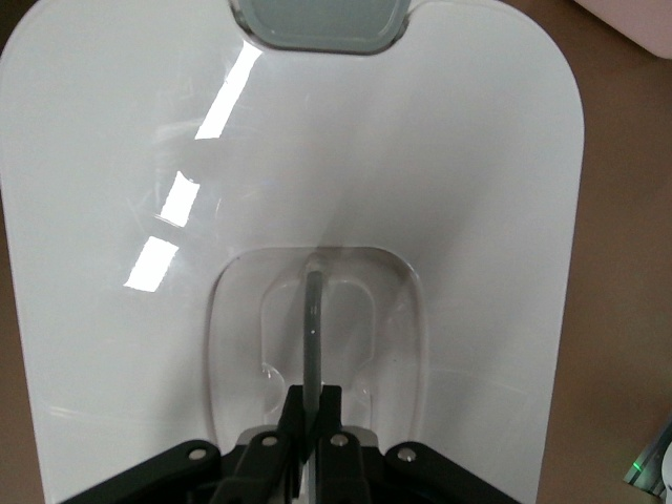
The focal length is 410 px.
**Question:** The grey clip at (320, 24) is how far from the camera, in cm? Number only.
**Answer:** 17.1

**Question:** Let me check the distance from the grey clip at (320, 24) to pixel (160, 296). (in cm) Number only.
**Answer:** 13.8

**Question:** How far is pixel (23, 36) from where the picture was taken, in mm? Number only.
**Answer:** 143

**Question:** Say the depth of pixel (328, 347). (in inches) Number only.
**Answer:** 7.8

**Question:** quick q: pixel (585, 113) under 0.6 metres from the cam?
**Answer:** yes

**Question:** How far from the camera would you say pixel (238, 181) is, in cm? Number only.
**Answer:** 18.1

